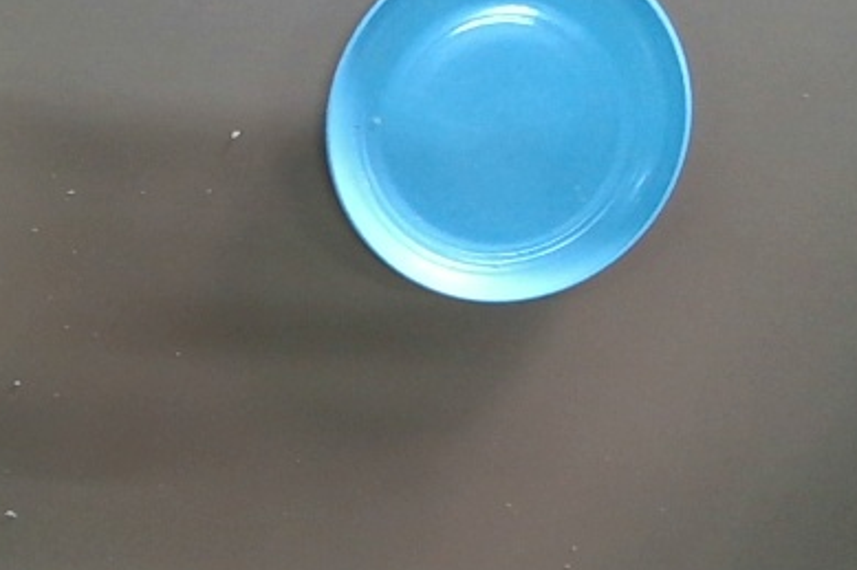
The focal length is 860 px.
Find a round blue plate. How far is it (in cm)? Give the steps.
Pixel: (510, 100)
Opposite edges: (327, 118), (690, 118)
Apparent size = 690 - 327 = 363 px
Real size ≈ 19.7 cm
Distance = focal length × real size / apparent size = 860 × 19.7 / 363 = 46.7 cm
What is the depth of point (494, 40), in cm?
46.4
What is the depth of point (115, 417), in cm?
55.7
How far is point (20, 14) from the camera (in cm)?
46.3
